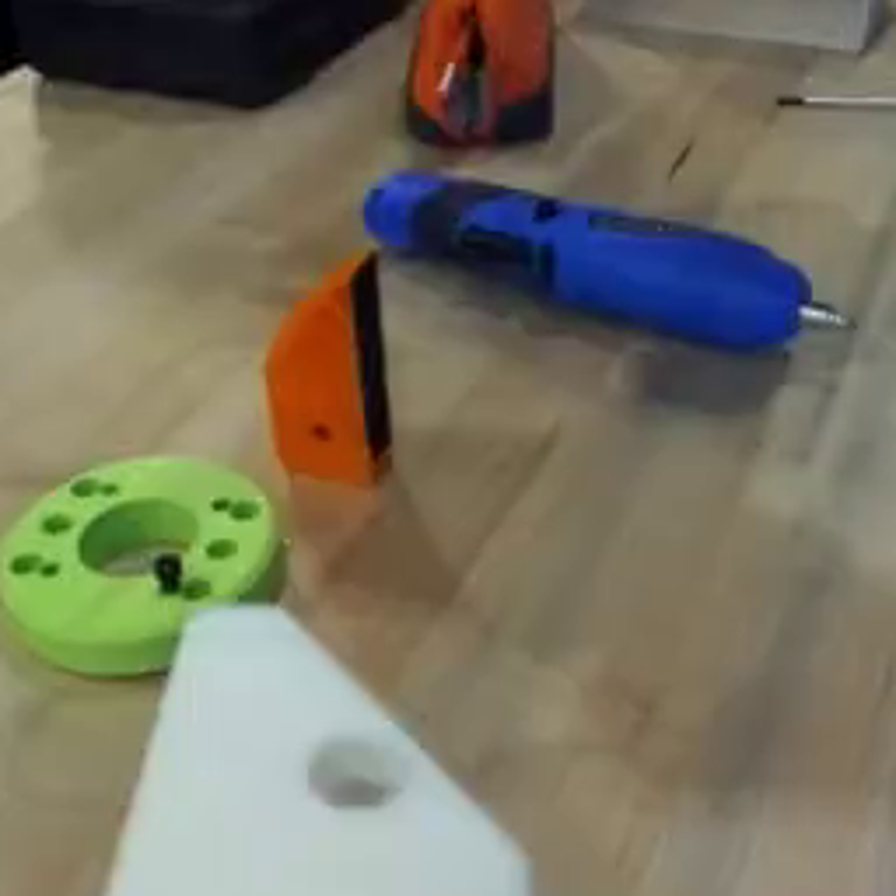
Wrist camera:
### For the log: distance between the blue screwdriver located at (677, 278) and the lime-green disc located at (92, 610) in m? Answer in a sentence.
distance from the blue screwdriver located at (677, 278) to the lime-green disc located at (92, 610) is roughly 0.258 m

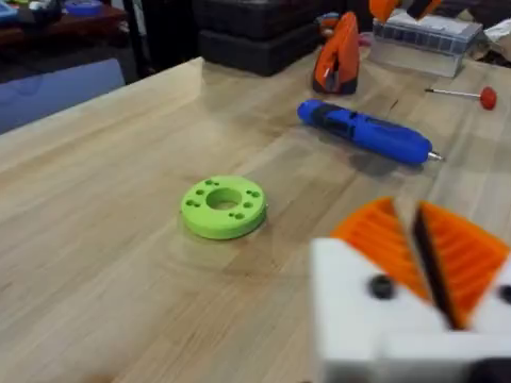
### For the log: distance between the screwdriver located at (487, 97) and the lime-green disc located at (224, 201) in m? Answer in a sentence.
distance from the screwdriver located at (487, 97) to the lime-green disc located at (224, 201) is roughly 0.508 m

